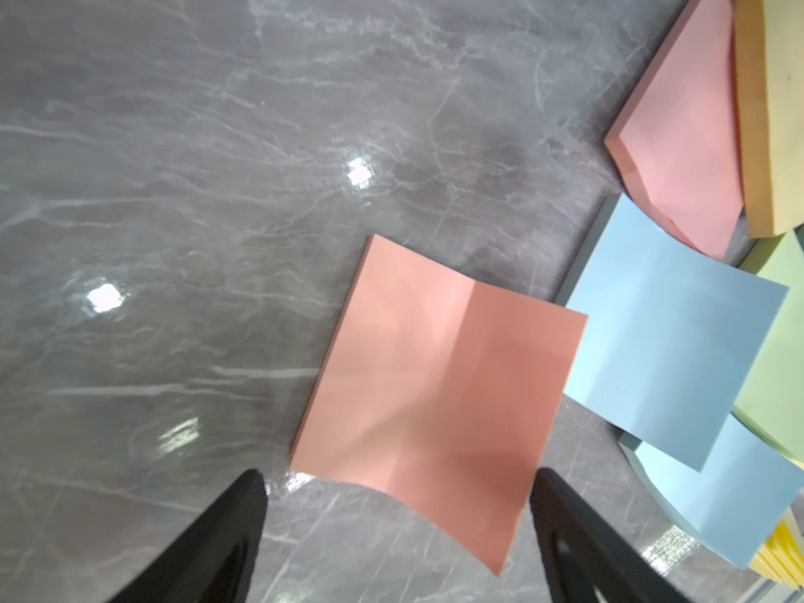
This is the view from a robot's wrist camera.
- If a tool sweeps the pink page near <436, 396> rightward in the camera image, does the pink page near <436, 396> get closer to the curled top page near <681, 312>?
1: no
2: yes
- 2
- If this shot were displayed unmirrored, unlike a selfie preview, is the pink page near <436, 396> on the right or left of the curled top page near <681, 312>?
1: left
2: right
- 1
